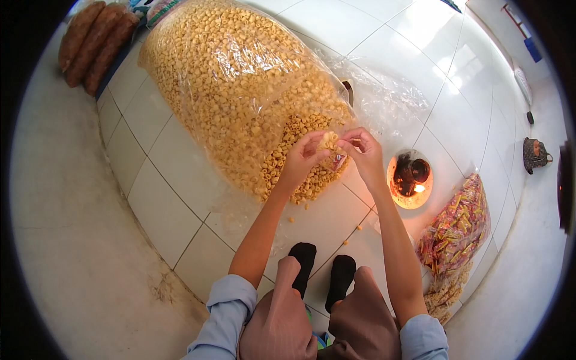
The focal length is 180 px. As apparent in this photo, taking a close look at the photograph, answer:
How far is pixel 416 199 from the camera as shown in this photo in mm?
516

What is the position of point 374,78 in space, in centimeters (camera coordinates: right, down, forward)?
(31.0, -40.1, 54.3)

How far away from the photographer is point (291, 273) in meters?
0.309

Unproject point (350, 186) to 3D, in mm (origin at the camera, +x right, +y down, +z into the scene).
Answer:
(180, -1, 540)

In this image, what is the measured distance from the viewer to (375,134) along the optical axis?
47.8cm

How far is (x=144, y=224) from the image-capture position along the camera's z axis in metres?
0.631

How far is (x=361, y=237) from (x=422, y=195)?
0.859 feet

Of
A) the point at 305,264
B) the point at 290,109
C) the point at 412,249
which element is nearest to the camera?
the point at 412,249

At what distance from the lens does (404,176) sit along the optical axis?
0.501 meters

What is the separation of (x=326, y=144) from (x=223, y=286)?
0.302 metres

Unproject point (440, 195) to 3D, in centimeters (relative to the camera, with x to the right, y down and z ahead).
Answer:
(58.0, 3.4, 53.9)

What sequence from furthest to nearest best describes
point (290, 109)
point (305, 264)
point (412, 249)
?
point (305, 264) > point (290, 109) > point (412, 249)

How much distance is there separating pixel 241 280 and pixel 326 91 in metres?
0.495

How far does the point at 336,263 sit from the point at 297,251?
0.134 metres

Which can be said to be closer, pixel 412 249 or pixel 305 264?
pixel 412 249

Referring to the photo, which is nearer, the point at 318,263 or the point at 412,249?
the point at 412,249

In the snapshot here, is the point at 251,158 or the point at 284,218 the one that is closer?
the point at 251,158

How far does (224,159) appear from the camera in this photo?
0.467 m

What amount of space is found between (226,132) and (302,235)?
37.6 cm

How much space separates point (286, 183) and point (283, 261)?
0.495ft

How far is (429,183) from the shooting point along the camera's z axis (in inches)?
19.94

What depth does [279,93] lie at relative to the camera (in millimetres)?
436

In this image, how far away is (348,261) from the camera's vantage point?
0.538 meters
